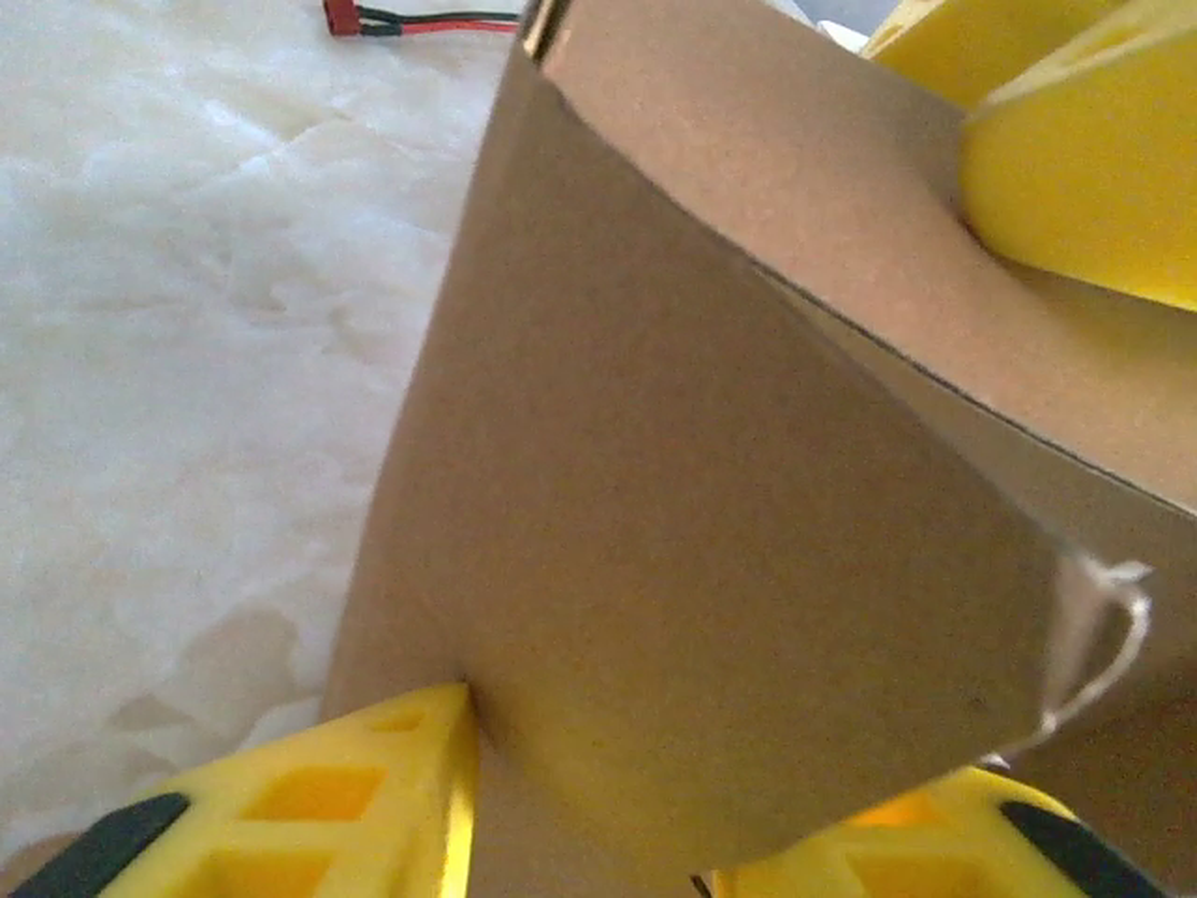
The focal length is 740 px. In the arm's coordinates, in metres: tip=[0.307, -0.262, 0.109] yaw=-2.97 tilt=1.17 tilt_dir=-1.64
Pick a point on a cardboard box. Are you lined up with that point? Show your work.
Cardboard box: at (762, 476)
Spot straight below the gripper: (380, 837)
Error right in the picture ≈ -0.016 m (measured in the arm's xy plane; from this camera angle, the point appears right of the landing spot)
Error up in the picture ≈ 0.001 m
Picture right, in the arm's axes = (cos(yaw), sin(yaw)) = (cos(-2.97), sin(-2.97)) = (-0.985, -0.171)
Picture up, in the arm's axes = (-sin(yaw), cos(yaw)) = (0.171, -0.985)
Move = error right × picture right + error up × picture up = -0.016 × (-0.985, -0.171) + 0.001 × (0.171, -0.985) = (0.016, 0.002) m
Goal = tip + move = (0.307, -0.262) + (0.016, 0.002) = (0.323, -0.260) m
Distance to move = √(0.016² + 0.002²) = 0.016 m
Lined up (within 0.02 m)? 0.016 < 0.02, so yes
